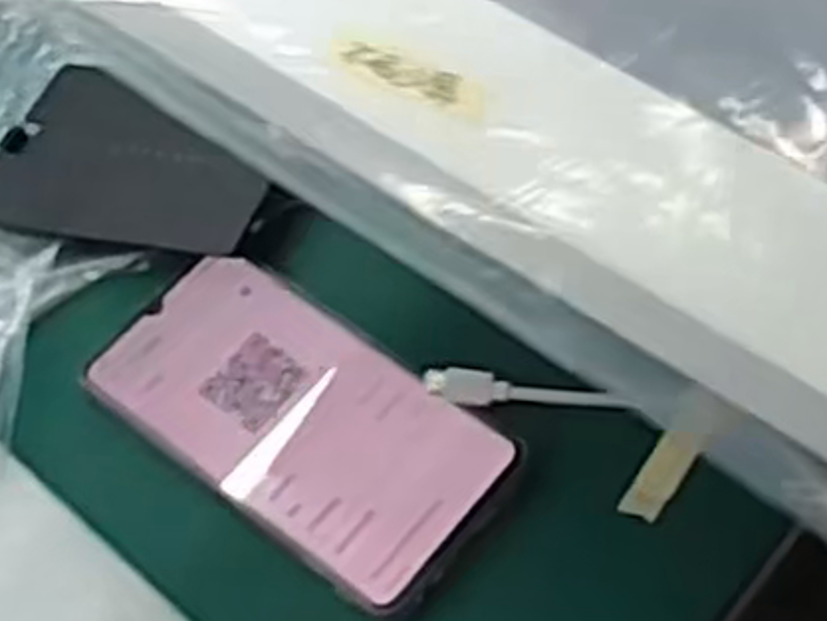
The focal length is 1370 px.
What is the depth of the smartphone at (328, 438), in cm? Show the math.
Edge pixels: (151, 308), (463, 542)
Physical size parallel to the image plane ~ 12.8 cm
Apparent size = sqrt((463 - 151)**2 + (542 - 308)**2) = 390 px
Distance = focal length * physical size / apparent size = 1370 * 12.8 / 390 = 45.0 cm
